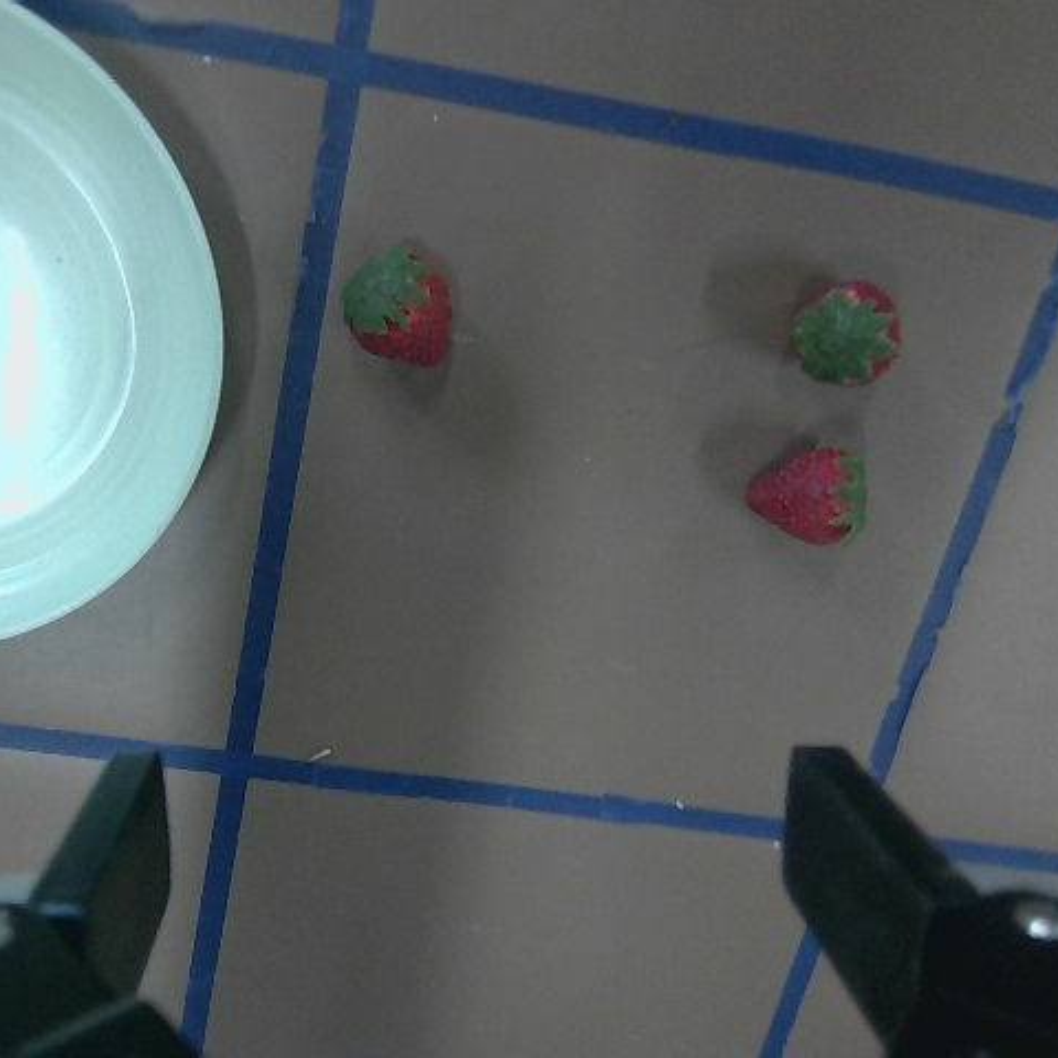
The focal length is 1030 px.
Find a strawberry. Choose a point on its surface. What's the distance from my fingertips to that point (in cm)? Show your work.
Where the fingertips would meet: pixel (473, 777), depth ≈ 15.9 cm
Strawberry: pixel (397, 296), depth ≈ 29.5 cm
Ahead = object depth - fingertip depth = 29.5 - 15.9 = 13.6 cm
Right of the fingertips ≈ -1.2 cm
Down from the fingertips ≈ -10.5 cm
Distance = √(ahead² + right² + down²) = √(13.6² + (-1.2)² + (-10.5)²) = 17.2 cm
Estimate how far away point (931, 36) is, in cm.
30.7
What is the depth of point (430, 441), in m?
0.338
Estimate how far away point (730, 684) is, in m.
0.374
